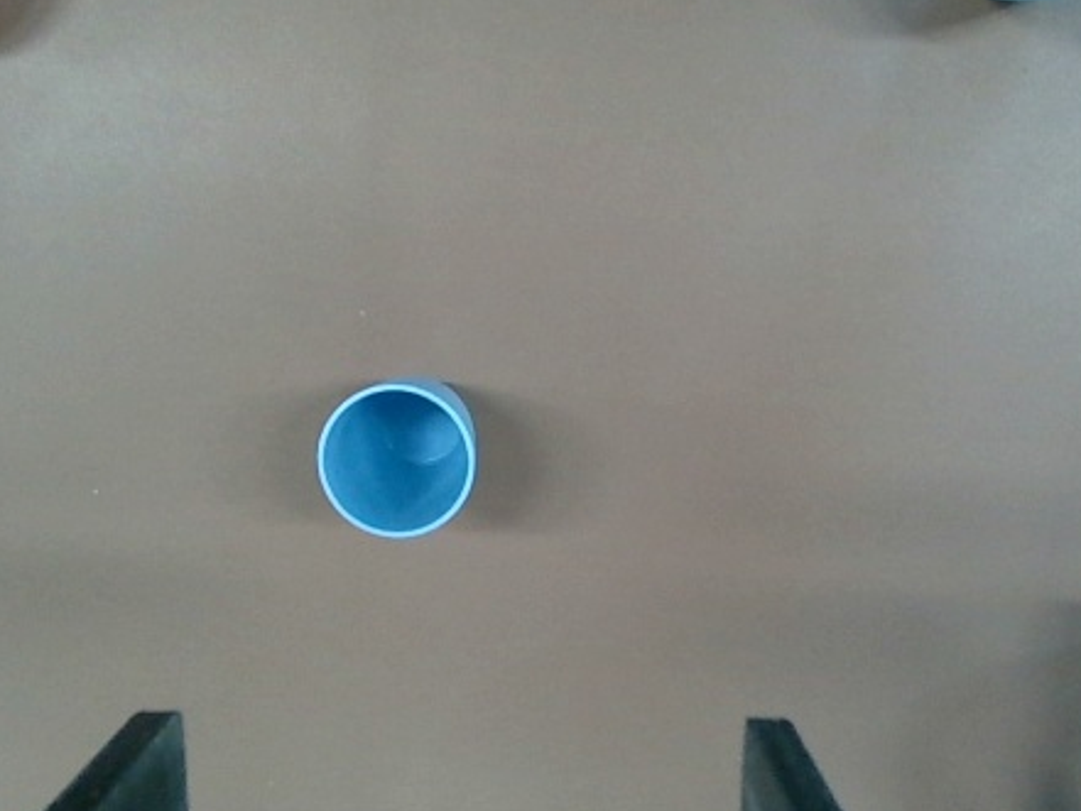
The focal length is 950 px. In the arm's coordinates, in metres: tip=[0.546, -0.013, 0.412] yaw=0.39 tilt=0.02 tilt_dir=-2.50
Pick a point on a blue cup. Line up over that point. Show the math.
Blue cup: at (395, 452)
Going straight down, the gripper lands at: (526, 411)
Offset right in the image ≈ -0.079 m
Offset up in the image ≈ -0.023 m
Image right, in the arm's axes = (cos(yaw), sin(yaw)) = (cos(0.39), sin(0.39)) = (0.925, 0.380)
Image up, in the arm's axes = (-sin(yaw), cos(yaw)) = (-0.380, 0.925)
Move = offset right * image right + offset up * image up = -0.079 * (0.925, 0.380) + (-0.023) * (-0.380, 0.925) = (-0.064, -0.051) m
New position = tip + move = (0.546, -0.013) + (-0.064, -0.051) = (0.482, -0.064) m
Distance to move = sqrt((-0.064)^2 + (-0.051)^2) = 0.082 m
Lined up already (within 0.02 m)? 0.082 >= 0.02, so no
